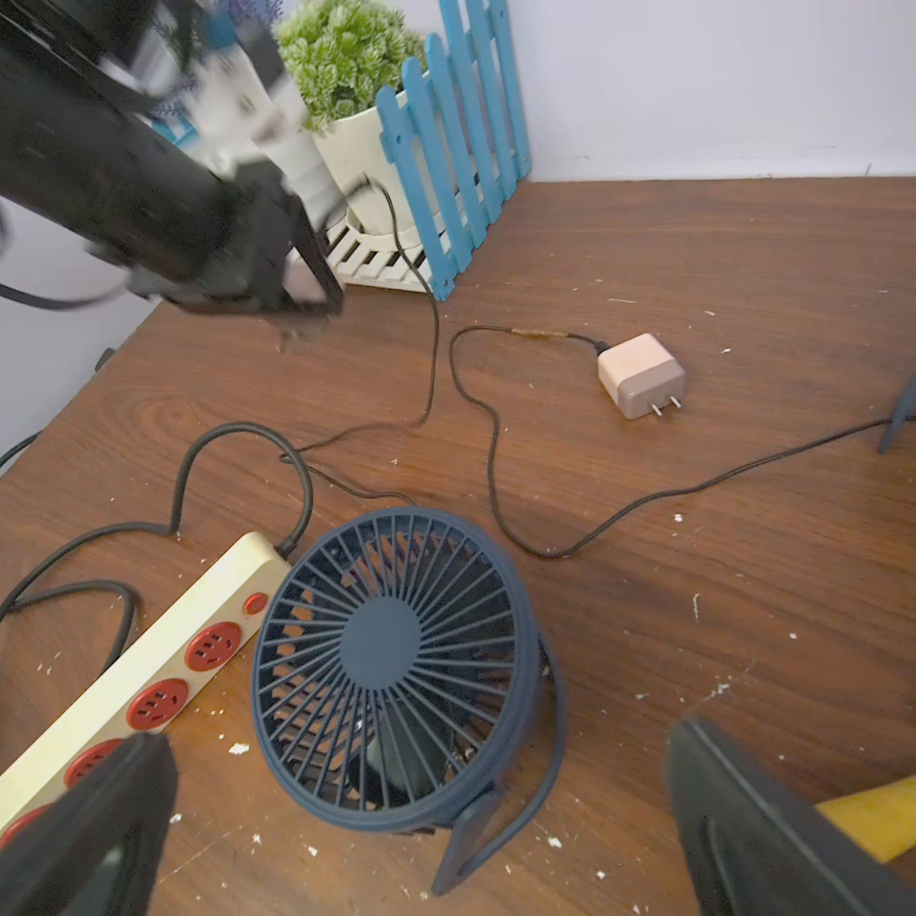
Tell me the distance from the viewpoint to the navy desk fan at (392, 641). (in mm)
216 millimeters
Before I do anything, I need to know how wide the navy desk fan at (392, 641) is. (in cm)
16.2 centimeters
